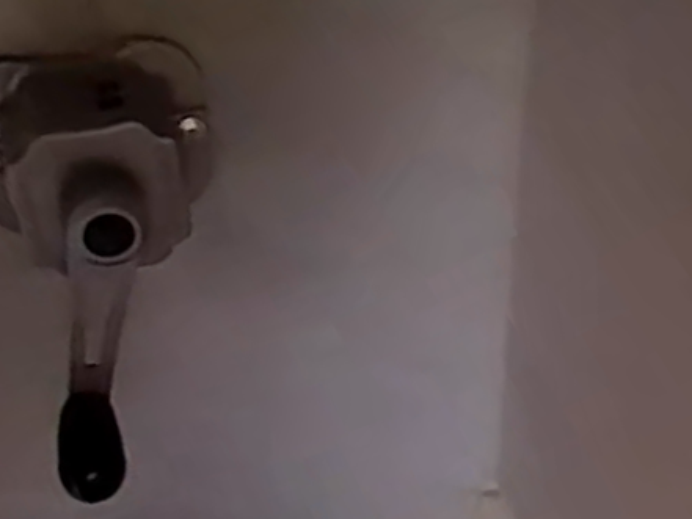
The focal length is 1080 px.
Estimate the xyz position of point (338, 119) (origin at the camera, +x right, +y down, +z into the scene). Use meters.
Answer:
(-0.004, -0.076, 0.585)

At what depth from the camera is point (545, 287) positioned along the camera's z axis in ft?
2.344

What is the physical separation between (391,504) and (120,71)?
1.268 feet

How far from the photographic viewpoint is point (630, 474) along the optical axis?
2.711ft

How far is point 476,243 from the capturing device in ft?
2.245

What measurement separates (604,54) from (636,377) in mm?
292

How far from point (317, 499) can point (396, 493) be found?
0.056 m

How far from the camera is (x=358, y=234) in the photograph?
66.3 cm

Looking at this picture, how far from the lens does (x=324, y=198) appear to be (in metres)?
0.634

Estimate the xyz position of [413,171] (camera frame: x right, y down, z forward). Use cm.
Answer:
(4.0, -5.2, 63.5)

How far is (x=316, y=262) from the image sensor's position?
671 mm

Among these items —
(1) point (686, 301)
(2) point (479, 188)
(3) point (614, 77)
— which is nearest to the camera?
(3) point (614, 77)

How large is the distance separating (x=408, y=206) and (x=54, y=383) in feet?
0.770

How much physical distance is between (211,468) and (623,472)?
32.0 centimetres

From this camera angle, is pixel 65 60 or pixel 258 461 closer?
pixel 65 60

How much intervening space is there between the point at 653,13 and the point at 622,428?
0.367 m

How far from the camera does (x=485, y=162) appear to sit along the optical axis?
630 millimetres

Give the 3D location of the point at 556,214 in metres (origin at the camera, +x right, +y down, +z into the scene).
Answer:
(0.130, -0.028, 0.663)

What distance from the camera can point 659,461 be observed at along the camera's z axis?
81.6 cm

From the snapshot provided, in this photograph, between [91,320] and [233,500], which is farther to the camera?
[233,500]

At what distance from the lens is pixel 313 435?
743 millimetres

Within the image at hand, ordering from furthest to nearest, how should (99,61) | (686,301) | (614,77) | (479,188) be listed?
1. (686,301)
2. (479,188)
3. (614,77)
4. (99,61)
